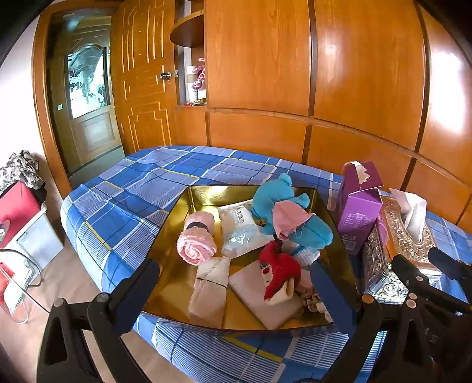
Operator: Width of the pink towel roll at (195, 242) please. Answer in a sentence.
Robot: It's about 4.8 cm across.
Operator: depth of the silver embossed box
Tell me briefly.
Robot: 17.9 cm.
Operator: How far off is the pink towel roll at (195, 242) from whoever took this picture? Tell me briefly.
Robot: Somewhere near 21.9 cm.
